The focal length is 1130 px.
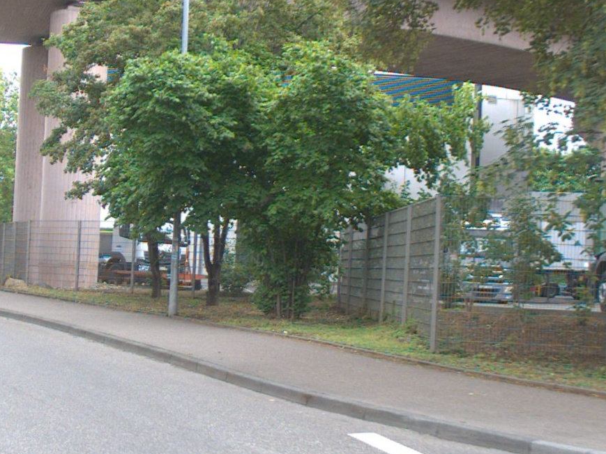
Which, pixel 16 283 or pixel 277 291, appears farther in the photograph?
pixel 16 283

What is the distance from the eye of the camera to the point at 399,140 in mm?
22934

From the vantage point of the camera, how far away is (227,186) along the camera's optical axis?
21996mm

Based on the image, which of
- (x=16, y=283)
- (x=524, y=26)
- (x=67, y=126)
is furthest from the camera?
(x=16, y=283)

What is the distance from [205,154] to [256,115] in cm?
123

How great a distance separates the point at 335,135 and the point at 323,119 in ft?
1.24

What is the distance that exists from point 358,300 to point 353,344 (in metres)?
8.31

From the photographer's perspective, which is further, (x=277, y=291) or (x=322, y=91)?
(x=277, y=291)

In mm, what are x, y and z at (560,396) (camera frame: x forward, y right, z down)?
(11813, 2609, 1657)

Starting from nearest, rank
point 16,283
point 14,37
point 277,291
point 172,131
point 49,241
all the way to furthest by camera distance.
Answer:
point 172,131 → point 277,291 → point 16,283 → point 49,241 → point 14,37

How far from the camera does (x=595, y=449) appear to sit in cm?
836

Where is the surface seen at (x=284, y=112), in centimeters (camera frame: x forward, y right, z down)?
(2042, -34, -198)

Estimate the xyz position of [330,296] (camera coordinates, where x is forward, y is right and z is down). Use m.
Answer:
(25.14, 0.60, 1.47)

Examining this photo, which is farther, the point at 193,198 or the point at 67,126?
the point at 67,126

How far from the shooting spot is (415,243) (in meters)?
19.1

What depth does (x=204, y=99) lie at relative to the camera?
2005 cm

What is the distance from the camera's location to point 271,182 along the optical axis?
23.0m

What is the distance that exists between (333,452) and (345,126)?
39.3 ft

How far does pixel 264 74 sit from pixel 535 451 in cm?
1757

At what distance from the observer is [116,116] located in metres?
22.8

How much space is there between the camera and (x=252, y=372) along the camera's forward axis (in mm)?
12936

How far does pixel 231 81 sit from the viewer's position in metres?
20.7

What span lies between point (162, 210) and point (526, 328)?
8067mm
